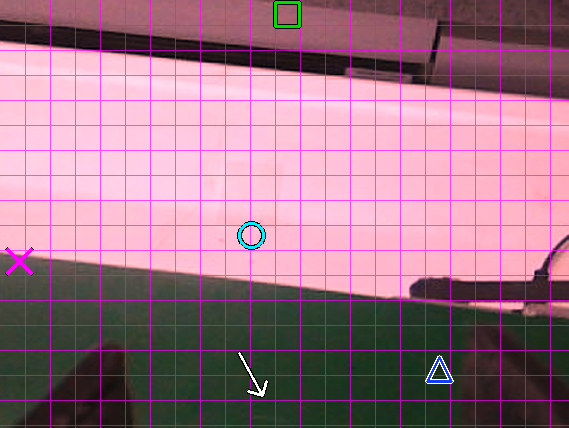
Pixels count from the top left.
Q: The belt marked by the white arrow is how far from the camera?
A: 28.3 centimeters
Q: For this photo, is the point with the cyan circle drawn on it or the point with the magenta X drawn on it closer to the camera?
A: The point with the magenta X drawn on it
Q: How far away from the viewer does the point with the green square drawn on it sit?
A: 43.4 centimeters
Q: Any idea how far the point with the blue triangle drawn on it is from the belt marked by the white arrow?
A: 6.3 centimeters
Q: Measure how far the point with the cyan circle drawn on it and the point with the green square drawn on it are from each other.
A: 12.6 centimeters
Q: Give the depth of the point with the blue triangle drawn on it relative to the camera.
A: 28.9 centimeters
